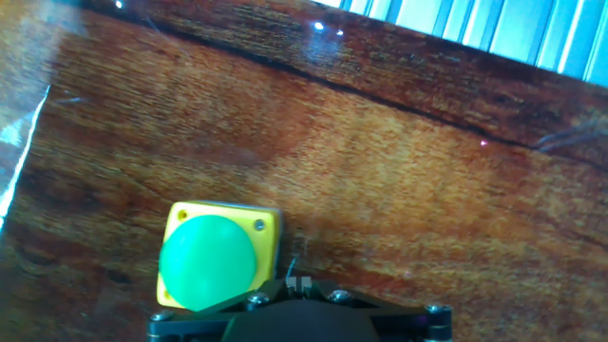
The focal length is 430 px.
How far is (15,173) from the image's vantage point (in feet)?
1.21

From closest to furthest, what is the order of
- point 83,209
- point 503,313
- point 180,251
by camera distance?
1. point 180,251
2. point 503,313
3. point 83,209

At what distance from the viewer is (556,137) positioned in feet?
1.13

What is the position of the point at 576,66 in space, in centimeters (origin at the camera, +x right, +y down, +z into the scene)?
(21.7, -8.0, 34.7)

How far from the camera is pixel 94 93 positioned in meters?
0.37

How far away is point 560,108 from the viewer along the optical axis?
345 mm

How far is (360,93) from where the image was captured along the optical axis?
35.4 cm

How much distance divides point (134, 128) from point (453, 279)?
0.952 feet

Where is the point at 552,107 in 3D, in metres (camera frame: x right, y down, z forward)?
(0.197, -0.047, 0.346)

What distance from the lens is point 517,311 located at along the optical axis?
1.113 feet

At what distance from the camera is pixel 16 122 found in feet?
1.21

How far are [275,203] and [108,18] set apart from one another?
0.21 metres

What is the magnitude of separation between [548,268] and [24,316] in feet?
1.41

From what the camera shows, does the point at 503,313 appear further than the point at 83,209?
No

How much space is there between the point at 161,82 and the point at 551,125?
322 mm

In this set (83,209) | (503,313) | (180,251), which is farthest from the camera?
(83,209)

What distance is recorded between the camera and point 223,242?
27.0 centimetres

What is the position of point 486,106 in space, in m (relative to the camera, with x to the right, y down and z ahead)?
(0.146, -0.049, 0.349)

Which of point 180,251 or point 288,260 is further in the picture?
point 288,260

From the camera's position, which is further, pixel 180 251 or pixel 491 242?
pixel 491 242

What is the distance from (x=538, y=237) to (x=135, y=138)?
1.109ft

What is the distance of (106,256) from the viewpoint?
1.180ft

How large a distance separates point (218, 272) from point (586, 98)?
1.027ft
